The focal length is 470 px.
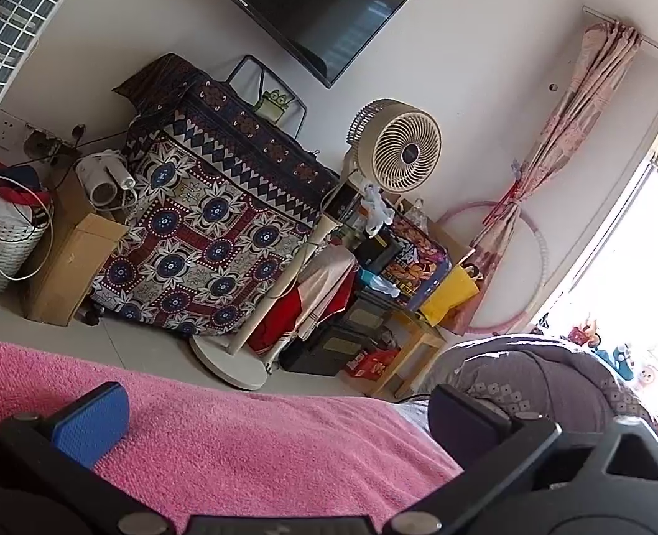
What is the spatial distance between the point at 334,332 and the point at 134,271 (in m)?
0.881

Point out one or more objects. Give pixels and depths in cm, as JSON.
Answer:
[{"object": "grey quilt", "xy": [547, 379], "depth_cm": 87.3}, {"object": "round fan", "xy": [404, 148], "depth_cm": 127.2}, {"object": "cardboard box", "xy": [74, 267], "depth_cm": 94.1}, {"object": "patterned cloth-covered cabinet", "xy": [211, 236], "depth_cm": 122.9}]

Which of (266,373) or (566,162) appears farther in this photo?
(566,162)

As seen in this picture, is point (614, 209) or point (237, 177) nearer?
point (237, 177)

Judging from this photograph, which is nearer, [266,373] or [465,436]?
[465,436]

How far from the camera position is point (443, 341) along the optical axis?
2.220 metres

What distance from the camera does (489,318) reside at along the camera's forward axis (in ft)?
7.781

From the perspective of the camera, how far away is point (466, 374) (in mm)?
904

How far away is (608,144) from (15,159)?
8.943ft

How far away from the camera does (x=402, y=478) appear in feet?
0.876

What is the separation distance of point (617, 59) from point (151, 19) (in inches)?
96.36

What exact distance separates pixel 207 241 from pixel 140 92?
17.24 inches

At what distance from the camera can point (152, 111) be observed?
98.0 centimetres

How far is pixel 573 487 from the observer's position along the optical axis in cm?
6.5

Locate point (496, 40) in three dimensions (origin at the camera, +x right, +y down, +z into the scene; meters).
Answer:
(0.796, -1.045, 1.874)

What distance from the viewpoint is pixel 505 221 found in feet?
7.720

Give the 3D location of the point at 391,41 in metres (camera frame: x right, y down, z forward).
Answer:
(0.239, -0.808, 1.528)

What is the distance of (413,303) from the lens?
6.546 feet
